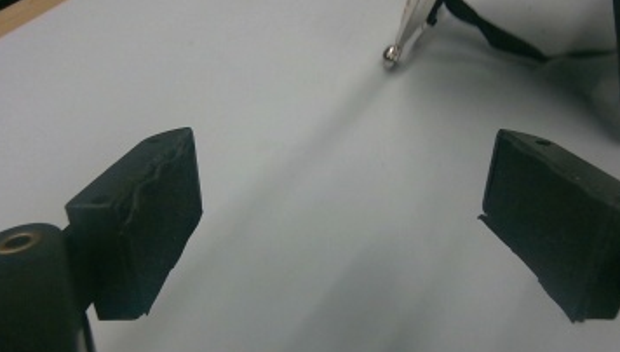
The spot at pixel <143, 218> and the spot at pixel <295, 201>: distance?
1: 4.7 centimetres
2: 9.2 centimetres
2: 9.2 centimetres
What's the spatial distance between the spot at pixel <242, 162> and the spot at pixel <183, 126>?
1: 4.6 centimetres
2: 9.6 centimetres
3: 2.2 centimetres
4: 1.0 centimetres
1: 4.6 centimetres
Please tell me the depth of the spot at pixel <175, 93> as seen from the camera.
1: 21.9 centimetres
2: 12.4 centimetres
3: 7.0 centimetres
1: 21.9 centimetres
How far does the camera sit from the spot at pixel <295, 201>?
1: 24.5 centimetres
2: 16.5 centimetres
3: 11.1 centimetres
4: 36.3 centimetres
2: 16.5 centimetres
